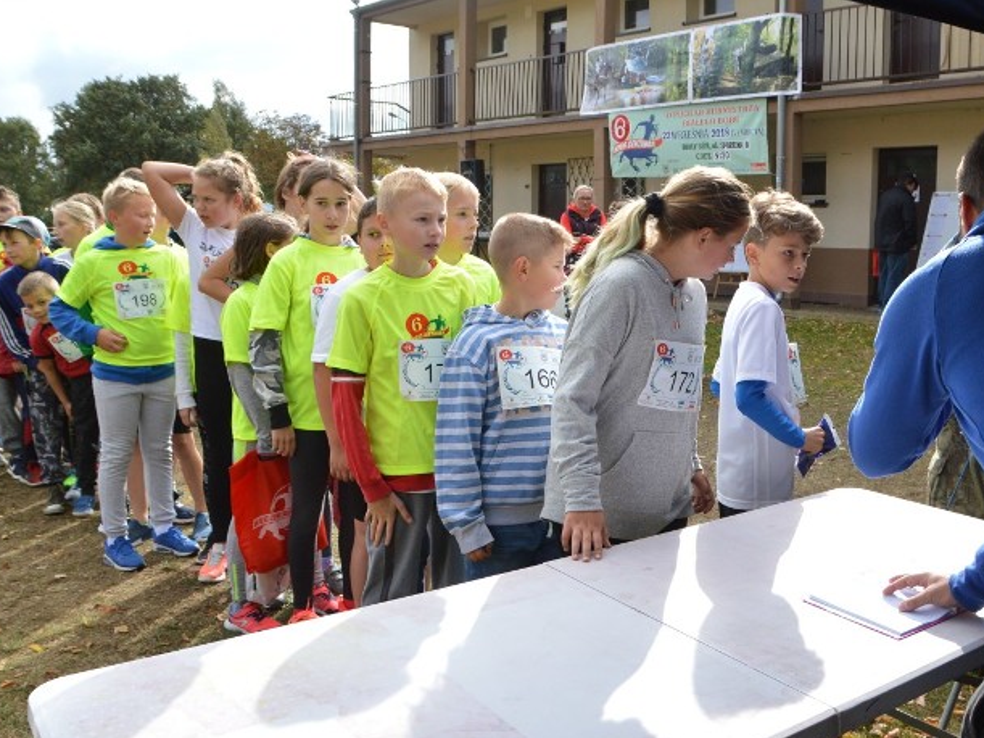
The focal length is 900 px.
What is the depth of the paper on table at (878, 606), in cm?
177.7
